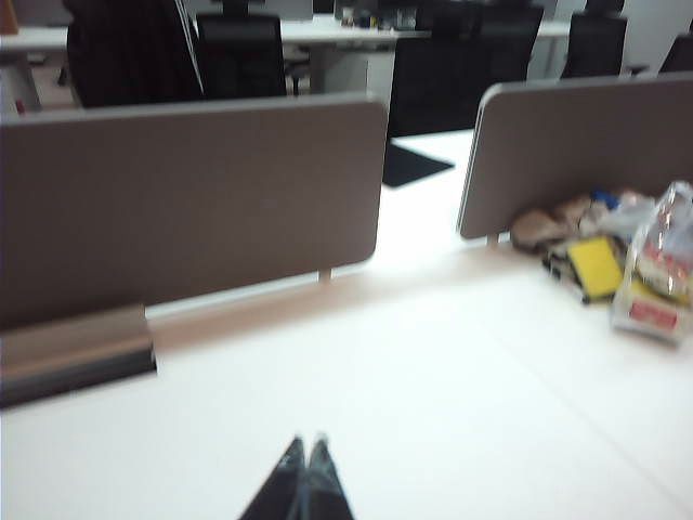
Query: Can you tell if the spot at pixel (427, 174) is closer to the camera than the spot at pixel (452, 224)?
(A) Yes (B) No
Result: (B)
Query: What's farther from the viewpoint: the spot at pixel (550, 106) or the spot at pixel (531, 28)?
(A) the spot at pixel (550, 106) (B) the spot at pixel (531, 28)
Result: (B)
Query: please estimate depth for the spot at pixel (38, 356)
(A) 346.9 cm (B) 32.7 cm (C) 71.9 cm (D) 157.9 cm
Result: (C)
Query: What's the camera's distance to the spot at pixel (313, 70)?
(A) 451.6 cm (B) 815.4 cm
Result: (A)
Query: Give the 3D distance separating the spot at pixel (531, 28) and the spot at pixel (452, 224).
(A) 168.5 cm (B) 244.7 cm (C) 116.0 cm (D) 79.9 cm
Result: (B)
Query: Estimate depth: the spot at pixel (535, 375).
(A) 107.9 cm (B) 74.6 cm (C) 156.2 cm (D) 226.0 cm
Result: (B)
